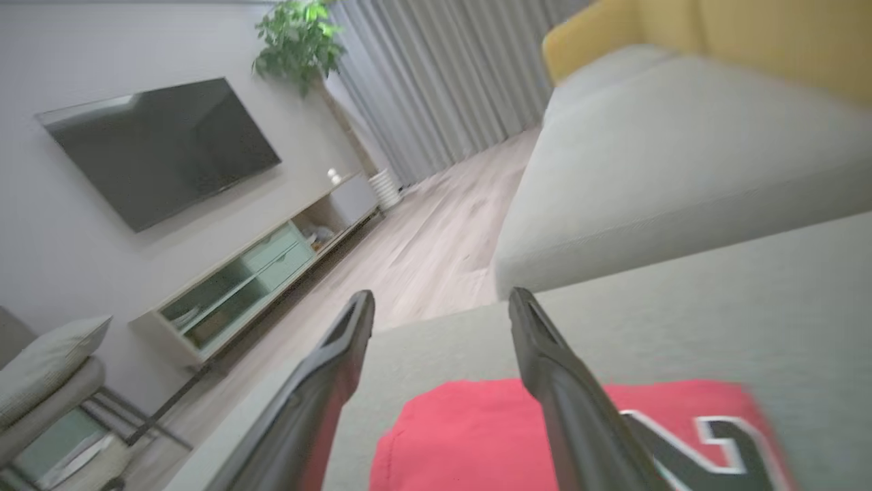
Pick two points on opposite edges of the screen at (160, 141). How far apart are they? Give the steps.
Actual size ~ 76.2 cm
Endpoints: (137, 92), (191, 206)
Apparent size = sqrt((191 - 137)**2 + (206 - 92)**2) = 126 px
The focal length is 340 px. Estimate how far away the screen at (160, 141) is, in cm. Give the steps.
Distance from the camera = focal length * actual size / apparent size = 340 * 76.2 / 126 = 205.6 cm
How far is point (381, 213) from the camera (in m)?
3.478
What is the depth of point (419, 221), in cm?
245.8
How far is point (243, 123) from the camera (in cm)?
250.4
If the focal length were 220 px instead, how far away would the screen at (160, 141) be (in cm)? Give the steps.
Distance from the camera = focal length * actual size / apparent size = 220 * 76.2 / 126 = 133.0 cm
